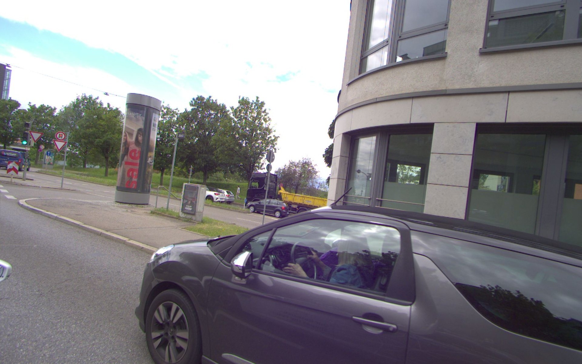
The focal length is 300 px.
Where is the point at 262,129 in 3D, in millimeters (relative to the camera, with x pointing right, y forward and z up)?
(-3310, 33072, 6447)

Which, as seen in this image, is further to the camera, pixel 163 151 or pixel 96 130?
pixel 96 130

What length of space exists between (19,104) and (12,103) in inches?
50.8

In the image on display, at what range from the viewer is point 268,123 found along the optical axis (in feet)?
115

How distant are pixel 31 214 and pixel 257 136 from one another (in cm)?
2439

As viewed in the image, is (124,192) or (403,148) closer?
(403,148)

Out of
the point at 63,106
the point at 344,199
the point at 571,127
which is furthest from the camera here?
the point at 63,106

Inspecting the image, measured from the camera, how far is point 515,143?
6.36m

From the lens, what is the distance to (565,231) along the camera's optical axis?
169 inches

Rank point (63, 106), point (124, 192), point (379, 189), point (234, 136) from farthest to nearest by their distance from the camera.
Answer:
point (63, 106)
point (234, 136)
point (124, 192)
point (379, 189)

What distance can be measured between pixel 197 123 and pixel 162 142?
5.36 metres

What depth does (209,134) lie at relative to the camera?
130 ft

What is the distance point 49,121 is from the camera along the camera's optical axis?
46.2m

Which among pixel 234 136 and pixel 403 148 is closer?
pixel 403 148

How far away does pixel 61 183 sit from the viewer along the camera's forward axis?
24.4 m

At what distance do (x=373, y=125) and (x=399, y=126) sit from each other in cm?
50

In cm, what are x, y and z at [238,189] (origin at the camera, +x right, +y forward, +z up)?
(-790, 4400, 10)

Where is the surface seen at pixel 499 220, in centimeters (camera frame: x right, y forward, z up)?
(327, 472, -47)

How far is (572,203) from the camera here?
4.28 m

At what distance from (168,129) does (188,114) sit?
4.42 meters

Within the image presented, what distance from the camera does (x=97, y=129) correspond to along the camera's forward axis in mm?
41489

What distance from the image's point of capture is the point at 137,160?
13.5m

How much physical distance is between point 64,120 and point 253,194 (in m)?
44.3
